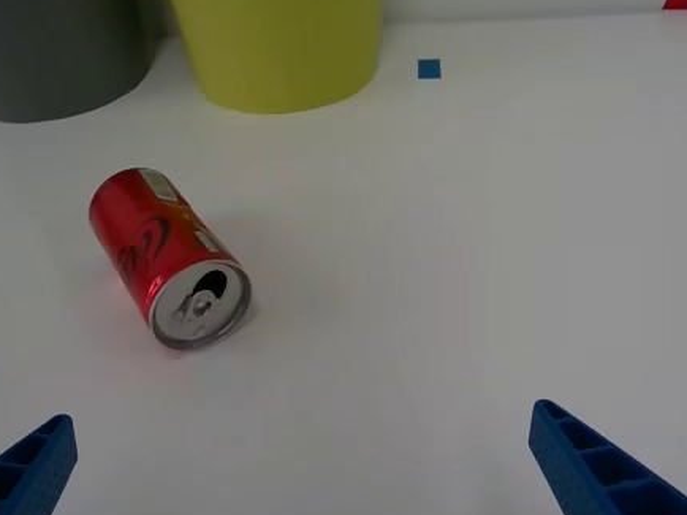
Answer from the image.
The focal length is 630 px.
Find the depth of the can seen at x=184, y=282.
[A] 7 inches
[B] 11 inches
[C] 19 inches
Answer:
B
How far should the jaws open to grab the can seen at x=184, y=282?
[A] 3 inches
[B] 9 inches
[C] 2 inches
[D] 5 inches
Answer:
C
